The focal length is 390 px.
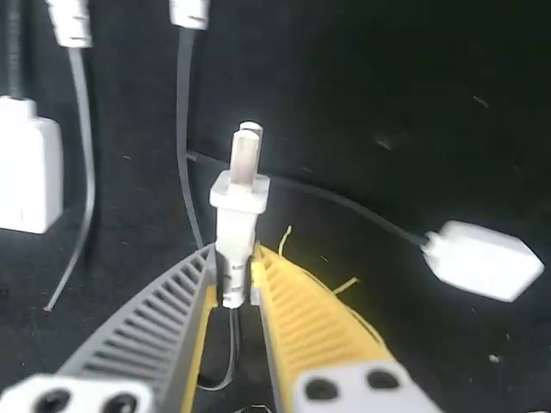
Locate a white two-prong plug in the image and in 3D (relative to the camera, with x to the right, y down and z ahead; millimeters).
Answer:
[238, 202], at (-8, 0, 113)

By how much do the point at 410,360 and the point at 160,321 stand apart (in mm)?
202

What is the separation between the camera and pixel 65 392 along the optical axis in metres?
0.070

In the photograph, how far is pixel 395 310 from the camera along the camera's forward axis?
225mm

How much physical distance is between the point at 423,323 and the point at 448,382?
59 millimetres

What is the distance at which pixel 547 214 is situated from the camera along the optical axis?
19.6cm

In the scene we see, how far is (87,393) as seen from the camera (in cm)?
6.9

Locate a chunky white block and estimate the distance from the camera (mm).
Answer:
(26,176), 159 mm

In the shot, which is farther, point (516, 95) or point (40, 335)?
point (40, 335)

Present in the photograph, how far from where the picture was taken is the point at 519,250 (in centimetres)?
19.5

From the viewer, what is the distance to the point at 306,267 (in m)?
0.209

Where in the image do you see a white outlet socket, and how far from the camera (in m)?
(482, 261), 0.191 m

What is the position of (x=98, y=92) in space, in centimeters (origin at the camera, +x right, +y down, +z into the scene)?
(-6.9, -4.5, 16.1)

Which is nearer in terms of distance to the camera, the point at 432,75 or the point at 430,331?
the point at 432,75

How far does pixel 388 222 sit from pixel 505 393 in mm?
168

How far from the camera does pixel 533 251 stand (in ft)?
0.676

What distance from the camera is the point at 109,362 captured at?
0.081 metres

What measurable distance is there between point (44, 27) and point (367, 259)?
0.178 m

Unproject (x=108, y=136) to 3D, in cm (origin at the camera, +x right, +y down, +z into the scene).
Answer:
(-6.9, -2.9, 17.1)

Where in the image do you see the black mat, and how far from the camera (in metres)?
[387,86], 0.163 metres

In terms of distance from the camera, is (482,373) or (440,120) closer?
(440,120)
